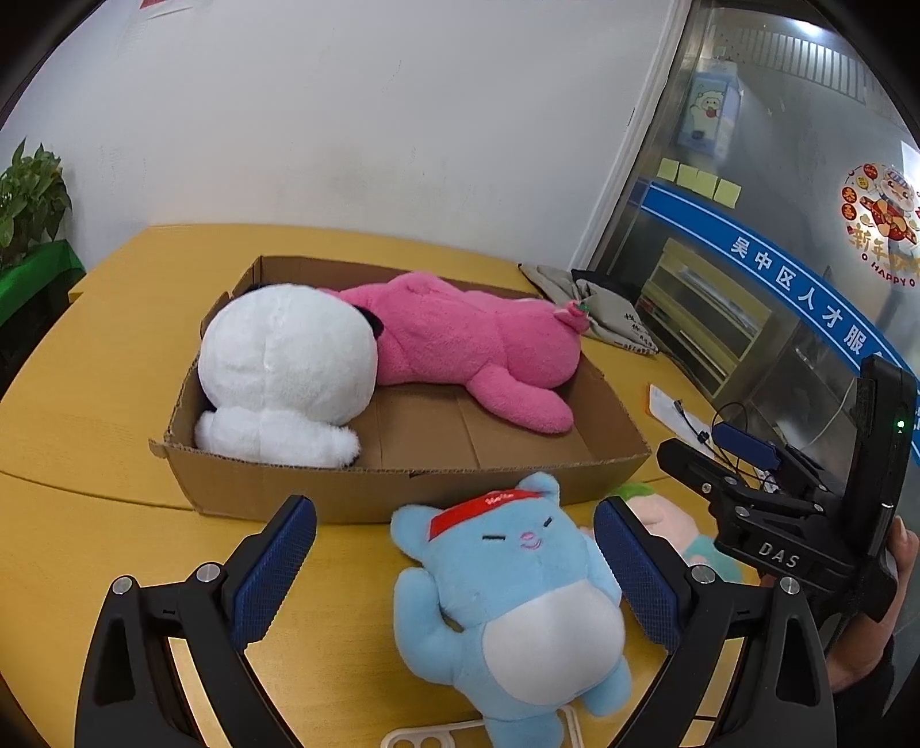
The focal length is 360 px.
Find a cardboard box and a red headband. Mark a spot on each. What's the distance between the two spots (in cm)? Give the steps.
Cardboard box: at (432, 447), depth ~ 35.8 cm
Red headband: at (493, 499), depth ~ 23.2 cm
Difference across the image ~ 5.2 cm
Depth difference = 35.8 - 23.2 = 12.6 cm
Straight-line distance = sqrt(difference across the image**2 + depth difference**2) = sqrt(5.2**2 + 12.6**2) = 13.6 cm
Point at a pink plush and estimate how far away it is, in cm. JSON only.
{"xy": [509, 351], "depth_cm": 41.0}
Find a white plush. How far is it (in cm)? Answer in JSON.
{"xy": [288, 357], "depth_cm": 23.2}
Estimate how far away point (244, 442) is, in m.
0.225
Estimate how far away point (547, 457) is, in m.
0.397
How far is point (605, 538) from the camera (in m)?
0.103
